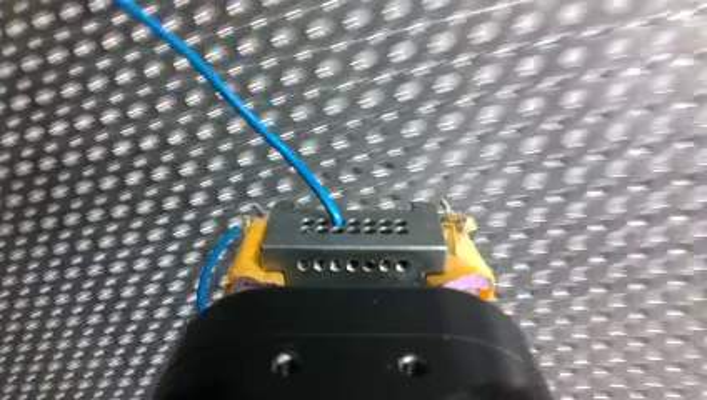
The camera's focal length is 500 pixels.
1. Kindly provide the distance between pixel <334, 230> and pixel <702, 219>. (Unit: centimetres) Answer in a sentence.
In the real scene, pixel <334, 230> and pixel <702, 219> are separated by 23.6 centimetres, point to point.
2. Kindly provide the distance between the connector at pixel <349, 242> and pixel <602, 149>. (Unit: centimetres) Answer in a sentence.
In the real scene, the connector at pixel <349, 242> and pixel <602, 149> are separated by 19.5 centimetres, point to point.
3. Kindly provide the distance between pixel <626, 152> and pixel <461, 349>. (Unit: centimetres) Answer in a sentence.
In the real scene, pixel <626, 152> and pixel <461, 349> are separated by 22.5 centimetres, point to point.
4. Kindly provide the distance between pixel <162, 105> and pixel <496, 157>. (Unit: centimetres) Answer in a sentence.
In the real scene, pixel <162, 105> and pixel <496, 157> are separated by 19.4 centimetres, point to point.
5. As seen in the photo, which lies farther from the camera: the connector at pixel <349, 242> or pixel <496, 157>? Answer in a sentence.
Comparing how far the connector at pixel <349, 242> and pixel <496, 157> are from the camera, the farther is pixel <496, 157>.
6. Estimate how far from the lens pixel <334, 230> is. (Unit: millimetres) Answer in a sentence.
From where the picture was taken, pixel <334, 230> is about 123 millimetres away.
